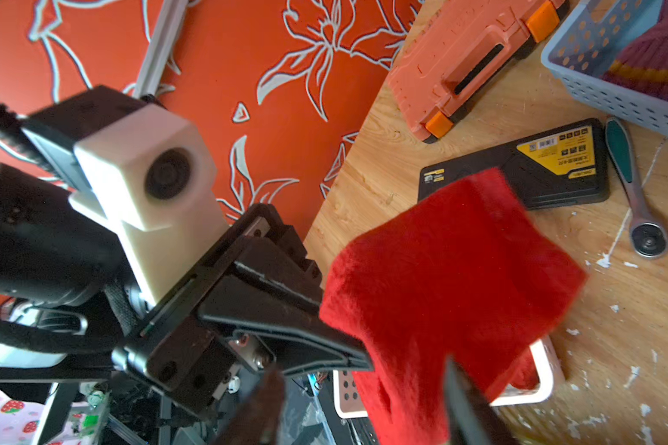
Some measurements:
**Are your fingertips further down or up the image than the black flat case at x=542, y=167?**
down

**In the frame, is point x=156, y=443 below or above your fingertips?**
below

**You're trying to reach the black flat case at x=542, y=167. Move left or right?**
right

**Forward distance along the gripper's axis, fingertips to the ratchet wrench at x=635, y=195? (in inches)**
8.3 in

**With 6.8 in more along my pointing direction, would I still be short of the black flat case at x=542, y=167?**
yes

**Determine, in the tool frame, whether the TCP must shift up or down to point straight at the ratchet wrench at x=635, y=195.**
down

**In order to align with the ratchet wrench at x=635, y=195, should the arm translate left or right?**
right

